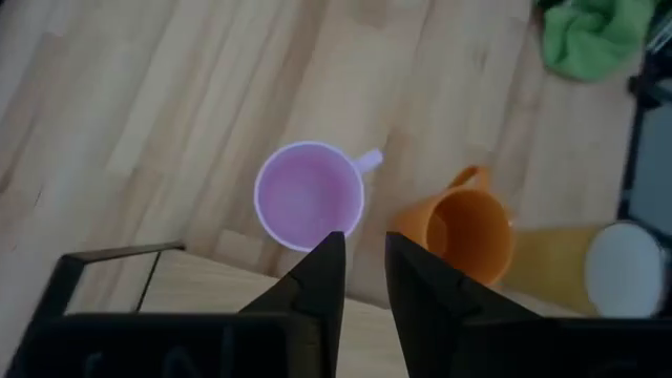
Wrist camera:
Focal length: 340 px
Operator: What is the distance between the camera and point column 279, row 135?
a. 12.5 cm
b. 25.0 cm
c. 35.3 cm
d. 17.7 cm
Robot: c
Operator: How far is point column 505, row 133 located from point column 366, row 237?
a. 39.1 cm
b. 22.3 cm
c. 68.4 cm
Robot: b
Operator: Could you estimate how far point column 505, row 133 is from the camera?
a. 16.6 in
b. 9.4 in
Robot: a
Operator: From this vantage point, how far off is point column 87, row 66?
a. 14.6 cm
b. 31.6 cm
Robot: b
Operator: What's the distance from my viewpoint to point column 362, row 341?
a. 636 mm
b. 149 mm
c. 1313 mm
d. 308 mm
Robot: d
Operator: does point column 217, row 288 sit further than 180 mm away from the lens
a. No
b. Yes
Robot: b
